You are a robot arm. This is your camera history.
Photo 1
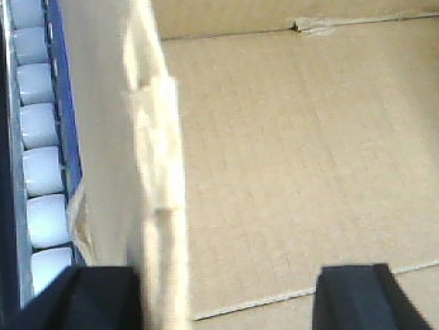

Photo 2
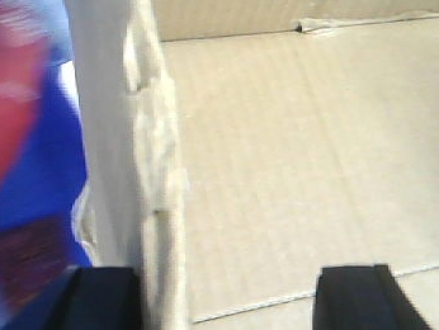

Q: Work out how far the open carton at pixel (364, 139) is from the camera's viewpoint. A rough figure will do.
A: 13 inches
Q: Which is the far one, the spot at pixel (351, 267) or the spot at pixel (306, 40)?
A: the spot at pixel (306, 40)
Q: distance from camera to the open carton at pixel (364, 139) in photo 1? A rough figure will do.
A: 14 inches
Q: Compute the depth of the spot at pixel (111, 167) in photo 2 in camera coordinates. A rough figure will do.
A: 5 inches
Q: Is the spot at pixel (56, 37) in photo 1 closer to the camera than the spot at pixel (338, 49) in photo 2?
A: no
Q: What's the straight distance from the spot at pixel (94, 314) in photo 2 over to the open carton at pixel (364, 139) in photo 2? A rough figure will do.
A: 10 inches
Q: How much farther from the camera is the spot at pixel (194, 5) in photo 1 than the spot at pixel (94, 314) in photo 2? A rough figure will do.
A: 10 inches
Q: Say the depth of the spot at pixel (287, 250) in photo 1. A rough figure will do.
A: 12 inches
